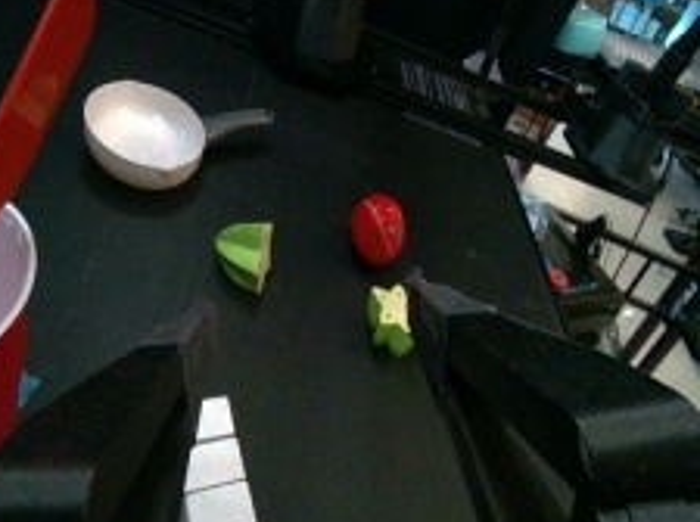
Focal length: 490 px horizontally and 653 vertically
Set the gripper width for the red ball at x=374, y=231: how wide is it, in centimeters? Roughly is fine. Approximately 5 centimeters
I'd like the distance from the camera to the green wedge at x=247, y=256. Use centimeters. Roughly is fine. Approximately 43 centimeters
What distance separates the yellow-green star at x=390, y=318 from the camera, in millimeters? Approximately 435 millimeters
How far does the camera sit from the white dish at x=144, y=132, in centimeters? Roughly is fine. Approximately 54 centimeters
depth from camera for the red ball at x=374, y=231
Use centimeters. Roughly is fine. Approximately 49 centimeters
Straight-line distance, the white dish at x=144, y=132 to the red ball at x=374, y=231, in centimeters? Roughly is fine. Approximately 26 centimeters
